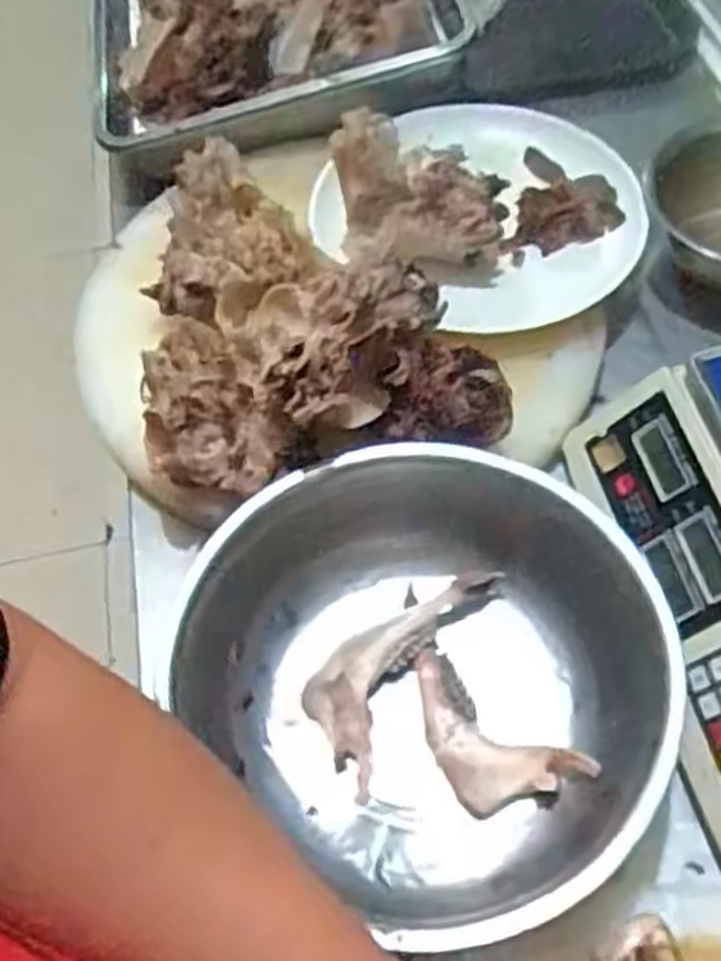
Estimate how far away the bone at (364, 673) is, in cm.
61.8
